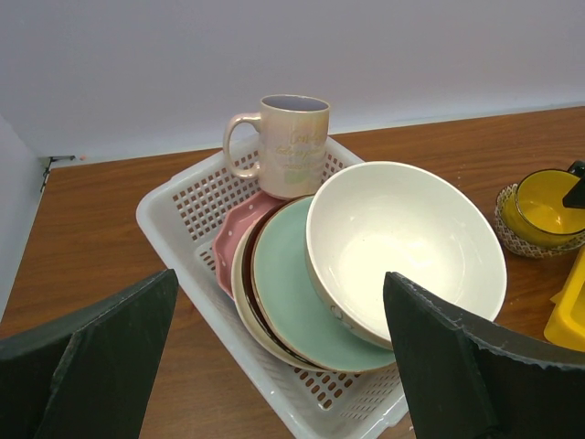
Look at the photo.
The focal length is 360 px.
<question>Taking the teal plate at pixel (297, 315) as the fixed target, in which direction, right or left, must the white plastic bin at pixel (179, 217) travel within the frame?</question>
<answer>Right</answer>
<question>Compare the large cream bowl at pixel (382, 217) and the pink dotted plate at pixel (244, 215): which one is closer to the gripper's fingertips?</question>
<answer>The large cream bowl</answer>
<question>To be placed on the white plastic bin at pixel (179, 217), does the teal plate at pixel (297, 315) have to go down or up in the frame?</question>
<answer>Up</answer>
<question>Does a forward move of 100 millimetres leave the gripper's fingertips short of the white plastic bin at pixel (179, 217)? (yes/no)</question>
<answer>Yes</answer>
